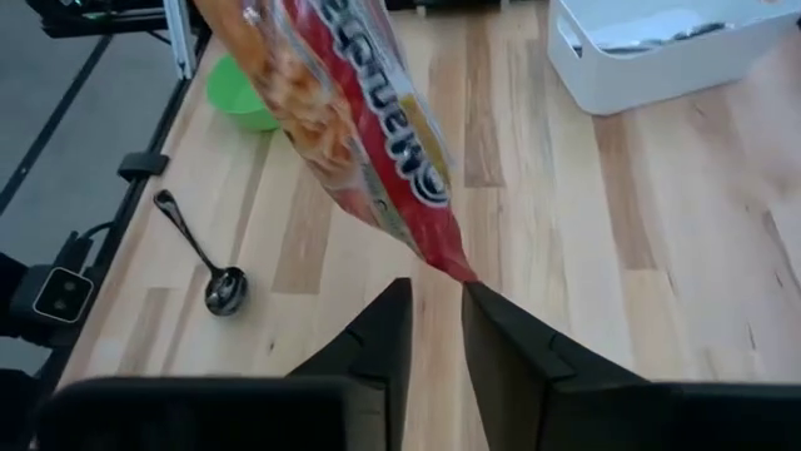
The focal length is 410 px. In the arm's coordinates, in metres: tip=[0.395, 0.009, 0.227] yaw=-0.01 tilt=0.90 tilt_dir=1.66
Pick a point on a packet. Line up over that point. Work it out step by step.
Packet: pixel (313, 48)
Where the gripper would land: (455, 407)
Gap right in the picture: about -0.026 m
Gap up in the picture: about 0.049 m
Picture right, in the arm's axes = (cos(yaw), sin(yaw)) = (cos(-0.01), sin(-0.01)) = (1.000, -0.010)
Picture up, in the arm's axes = (-sin(yaw), cos(yaw)) = (0.010, 1.000)
Move = gap right * picture right + gap up * picture up = -0.026 * (1.000, -0.010) + 0.049 * (0.010, 1.000) = (-0.026, 0.049) m
New position = tip + move = (0.395, 0.009) + (-0.026, 0.049) = (0.369, 0.058) m
Length of the move = sqrt((-0.026)^2 + 0.049^2) = 0.055 m
Already lined up (within 0.02 m)? 0.055 >= 0.02, so no
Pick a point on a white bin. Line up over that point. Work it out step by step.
White bin: pixel (613, 82)
Where the gripper would land: (455, 407)
Gap right in the picture: about 0.166 m
Gap up in the picture: about 0.269 m
Picture right, in the arm's axes = (cos(yaw), sin(yaw)) = (cos(-0.01), sin(-0.01)) = (1.000, -0.010)
Picture up, in the arm's axes = (-sin(yaw), cos(yaw)) = (0.010, 1.000)
Move = gap right * picture right + gap up * picture up = 0.166 * (1.000, -0.010) + 0.269 * (0.010, 1.000) = (0.169, 0.267) m
New position = tip + move = (0.395, 0.009) + (0.169, 0.267) = (0.564, 0.276) m
Length of the move = sqrt(0.169^2 + 0.267^2) = 0.316 m
Already lined up (within 0.02 m)? 0.316 >= 0.02, so no
